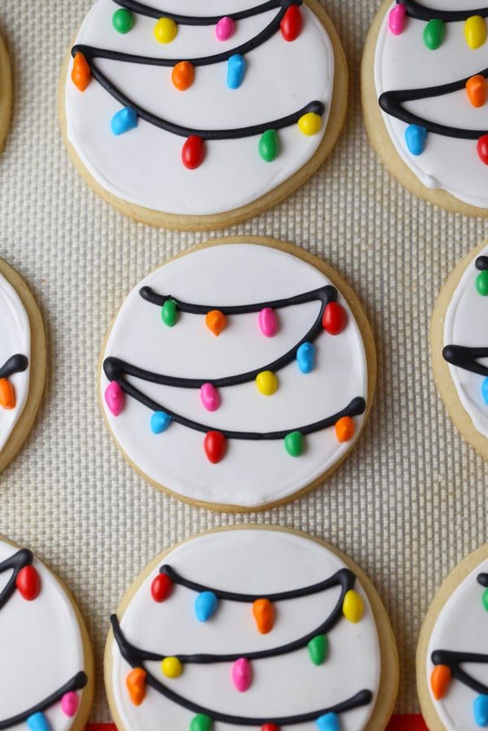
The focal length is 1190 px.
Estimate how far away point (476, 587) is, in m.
0.317
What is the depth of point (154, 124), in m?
0.331
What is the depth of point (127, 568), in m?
0.327
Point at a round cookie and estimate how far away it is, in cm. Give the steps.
Position in the image: (238, 374)
Edge pixels: (126, 456), (350, 291)
Size in pixels = √((350 - 126)² + (456 - 291)²) = 278 px
Actual size ≈ 7.6 cm
Depth = focal length · actual size / size in pixels = 1190 · 7.6 / 278 = 32.5 cm
